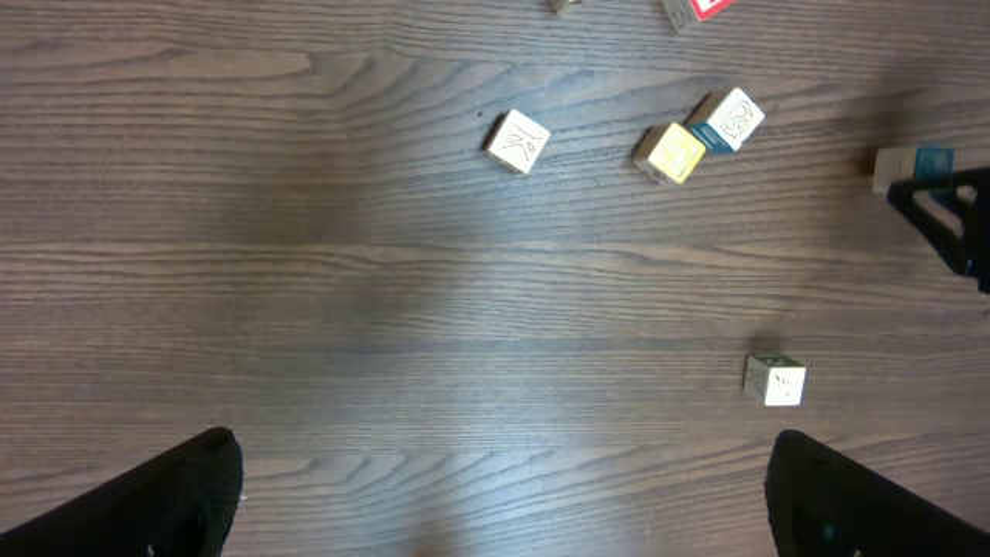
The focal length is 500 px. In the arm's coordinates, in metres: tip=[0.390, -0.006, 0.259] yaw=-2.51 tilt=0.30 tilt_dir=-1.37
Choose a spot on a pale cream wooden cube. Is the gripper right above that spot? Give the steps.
Pale cream wooden cube: at (517, 144)
Spot straight below the gripper: (447, 257)
Offset right in the picture: about 0.043 m
Offset up in the picture: about 0.076 m
Picture right, in the arm's axes = (cos(yaw), sin(yaw)) = (cos(-2.51), sin(-2.51)) = (-0.807, -0.590)
Picture up, in the arm's axes = (-sin(yaw), cos(yaw)) = (0.590, -0.807)
Move = offset right * picture right + offset up * picture up = 0.043 * (-0.807, -0.590) + 0.076 * (0.590, -0.807) = (0.010, -0.087) m
Goal = tip + move = (0.390, -0.006) + (0.010, -0.087) = (0.400, -0.093) m
Length of the move = sqrt(0.010^2 + (-0.087)^2) = 0.088 m
Lined up (within 0.02 m)? 0.088 >= 0.02, so no
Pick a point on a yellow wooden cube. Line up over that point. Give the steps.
Yellow wooden cube: at (669, 155)
Spot straight below the gripper: (447, 257)
Offset right in the picture: about 0.144 m
Offset up in the picture: about 0.071 m
Picture right, in the arm's axes = (cos(yaw), sin(yaw)) = (cos(-2.51), sin(-2.51)) = (-0.807, -0.590)
Picture up, in the arm's axes = (-sin(yaw), cos(yaw)) = (0.590, -0.807)
Move = offset right * picture right + offset up * picture up = 0.144 * (-0.807, -0.590) + 0.071 * (0.590, -0.807) = (-0.074, -0.142) m
Goal = tip + move = (0.390, -0.006) + (-0.074, -0.142) = (0.316, -0.148) m
Length of the move = sqrt((-0.074)^2 + (-0.142)^2) = 0.160 m
Lined up before moving (within 0.02 m)? 0.160 >= 0.02, so no
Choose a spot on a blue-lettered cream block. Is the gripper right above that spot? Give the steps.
Blue-lettered cream block: at (727, 118)
Spot straight below the gripper: (447, 257)
Offset right in the picture: about 0.182 m
Offset up in the picture: about 0.096 m
Picture right, in the arm's axes = (cos(yaw), sin(yaw)) = (cos(-2.51), sin(-2.51)) = (-0.807, -0.590)
Picture up, in the arm's axes = (-sin(yaw), cos(yaw)) = (0.590, -0.807)
Move = offset right * picture right + offset up * picture up = 0.182 * (-0.807, -0.590) + 0.096 * (0.590, -0.807) = (-0.090, -0.185) m
Goal = tip + move = (0.390, -0.006) + (-0.090, -0.185) = (0.300, -0.191) m
Length of the move = sqrt((-0.090)^2 + (-0.185)^2) = 0.206 m
Lined up (within 0.02 m)? 0.206 >= 0.02, so no
